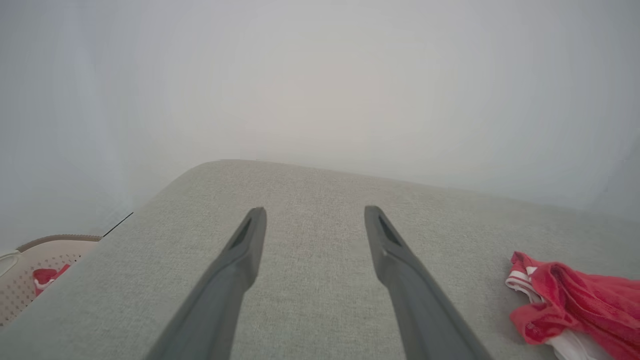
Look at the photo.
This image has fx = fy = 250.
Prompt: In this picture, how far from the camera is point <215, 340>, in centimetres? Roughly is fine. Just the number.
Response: 6

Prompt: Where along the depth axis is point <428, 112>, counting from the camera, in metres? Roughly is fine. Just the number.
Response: 0.56

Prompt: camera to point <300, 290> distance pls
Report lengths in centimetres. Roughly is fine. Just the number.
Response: 24

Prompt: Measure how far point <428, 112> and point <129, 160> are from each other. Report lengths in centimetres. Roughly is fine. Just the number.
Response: 82

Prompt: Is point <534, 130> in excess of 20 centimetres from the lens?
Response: Yes.

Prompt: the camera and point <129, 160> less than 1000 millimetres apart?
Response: Yes.

